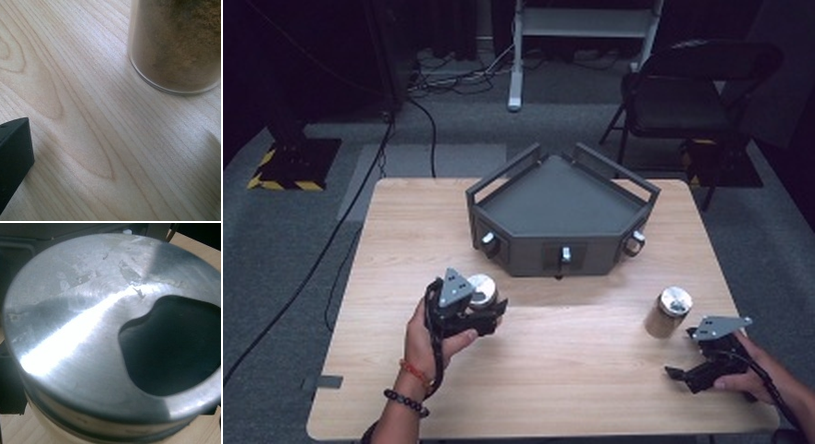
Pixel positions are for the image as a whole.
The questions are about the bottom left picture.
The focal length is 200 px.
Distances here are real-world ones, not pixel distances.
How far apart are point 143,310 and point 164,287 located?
0.014 m

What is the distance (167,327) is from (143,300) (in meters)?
0.013

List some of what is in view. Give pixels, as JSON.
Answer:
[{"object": "lid", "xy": [81, 315]}]

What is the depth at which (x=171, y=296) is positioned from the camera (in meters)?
0.077

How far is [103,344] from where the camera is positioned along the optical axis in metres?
0.064

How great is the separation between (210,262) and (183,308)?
42.1 centimetres

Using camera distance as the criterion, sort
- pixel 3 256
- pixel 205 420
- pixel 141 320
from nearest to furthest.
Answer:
pixel 141 320
pixel 3 256
pixel 205 420

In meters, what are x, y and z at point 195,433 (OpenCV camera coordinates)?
(0.075, 0.090, 0.190)

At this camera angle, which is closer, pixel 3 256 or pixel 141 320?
pixel 141 320

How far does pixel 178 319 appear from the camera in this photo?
7.3 centimetres

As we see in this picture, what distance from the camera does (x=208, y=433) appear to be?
0.192 m

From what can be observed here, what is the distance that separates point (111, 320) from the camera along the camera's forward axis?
69mm

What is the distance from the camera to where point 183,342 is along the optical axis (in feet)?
0.227

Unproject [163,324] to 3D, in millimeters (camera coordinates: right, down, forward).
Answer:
(18, -3, 72)

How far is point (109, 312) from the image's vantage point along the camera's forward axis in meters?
0.070

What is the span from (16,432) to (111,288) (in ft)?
0.495

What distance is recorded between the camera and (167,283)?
0.080 meters
